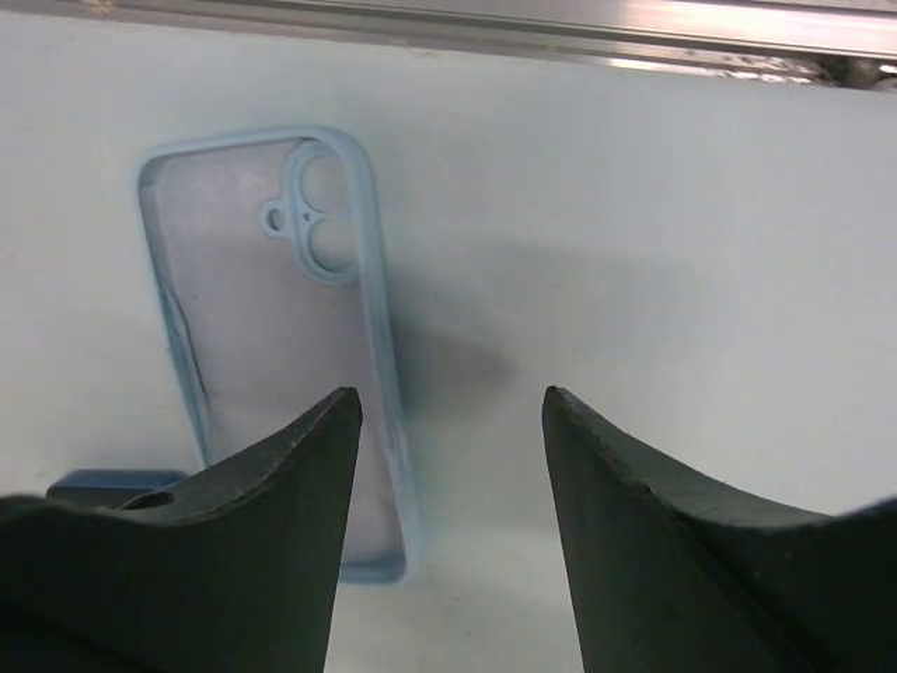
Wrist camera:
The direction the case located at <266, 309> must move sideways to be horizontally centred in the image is right.
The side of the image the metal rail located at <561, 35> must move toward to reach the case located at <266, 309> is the left.
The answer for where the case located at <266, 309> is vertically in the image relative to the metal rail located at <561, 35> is down.
